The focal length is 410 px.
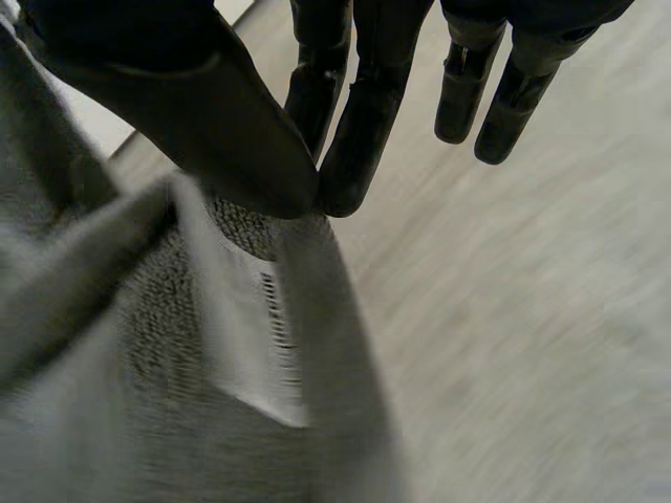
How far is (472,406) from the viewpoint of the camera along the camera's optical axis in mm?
476

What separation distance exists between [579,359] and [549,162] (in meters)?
0.258

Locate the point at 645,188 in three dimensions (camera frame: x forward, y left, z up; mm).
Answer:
(501, -384, 74)

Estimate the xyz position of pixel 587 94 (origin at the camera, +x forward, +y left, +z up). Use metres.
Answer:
(0.569, -0.356, 0.213)

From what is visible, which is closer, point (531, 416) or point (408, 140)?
point (531, 416)

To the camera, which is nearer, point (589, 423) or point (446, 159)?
point (589, 423)

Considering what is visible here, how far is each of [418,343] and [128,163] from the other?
63.5 centimetres

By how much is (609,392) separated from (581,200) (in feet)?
0.760

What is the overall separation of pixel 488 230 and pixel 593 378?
210 mm

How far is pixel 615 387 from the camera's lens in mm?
439

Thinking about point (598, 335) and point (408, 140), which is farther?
point (408, 140)

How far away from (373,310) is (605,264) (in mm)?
285

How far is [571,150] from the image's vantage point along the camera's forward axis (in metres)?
0.548

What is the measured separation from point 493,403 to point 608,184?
1.019 ft

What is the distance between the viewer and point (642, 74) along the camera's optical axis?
554mm

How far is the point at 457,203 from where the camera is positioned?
22.56 inches

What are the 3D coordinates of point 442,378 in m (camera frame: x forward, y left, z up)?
(0.497, -0.134, -0.158)

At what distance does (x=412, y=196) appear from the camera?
59.9cm

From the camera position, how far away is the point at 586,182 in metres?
0.527

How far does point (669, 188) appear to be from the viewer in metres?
0.493

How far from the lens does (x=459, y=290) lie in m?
0.529
